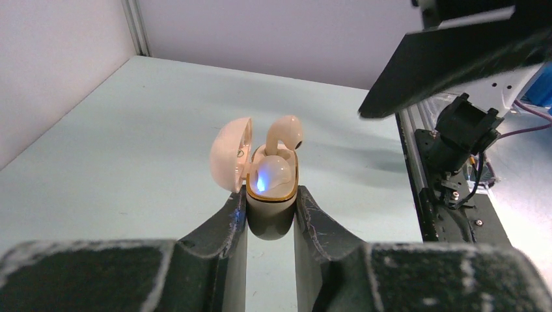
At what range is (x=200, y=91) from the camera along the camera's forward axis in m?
0.68

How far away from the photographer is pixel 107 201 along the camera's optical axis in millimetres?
444

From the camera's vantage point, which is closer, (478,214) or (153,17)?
(478,214)

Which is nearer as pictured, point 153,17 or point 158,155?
point 158,155

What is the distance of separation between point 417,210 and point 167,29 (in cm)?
76.3

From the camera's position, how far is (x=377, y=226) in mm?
452

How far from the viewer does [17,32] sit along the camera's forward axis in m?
0.47

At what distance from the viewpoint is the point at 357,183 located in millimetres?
512

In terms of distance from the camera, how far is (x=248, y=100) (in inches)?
26.09

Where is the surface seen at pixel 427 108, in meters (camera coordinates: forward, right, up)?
(0.694, 0.374, 0.118)

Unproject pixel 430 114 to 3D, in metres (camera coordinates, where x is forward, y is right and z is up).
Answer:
(0.677, 0.371, 0.101)

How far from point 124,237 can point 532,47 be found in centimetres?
47.0

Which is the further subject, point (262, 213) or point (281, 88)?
point (281, 88)

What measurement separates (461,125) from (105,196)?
58.8cm

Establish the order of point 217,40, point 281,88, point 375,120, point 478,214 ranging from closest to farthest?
point 478,214 < point 375,120 < point 281,88 < point 217,40

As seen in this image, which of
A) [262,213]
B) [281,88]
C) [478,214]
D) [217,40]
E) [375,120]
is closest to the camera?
[262,213]

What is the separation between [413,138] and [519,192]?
213mm

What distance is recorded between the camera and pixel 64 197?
0.44 m

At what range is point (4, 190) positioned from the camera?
0.44 meters

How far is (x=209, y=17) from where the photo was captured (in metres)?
0.73

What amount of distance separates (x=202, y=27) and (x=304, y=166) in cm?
49.9

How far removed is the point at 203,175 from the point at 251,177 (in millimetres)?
396

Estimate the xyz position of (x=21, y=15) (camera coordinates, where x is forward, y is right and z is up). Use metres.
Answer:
(0.475, -0.438, 0.240)
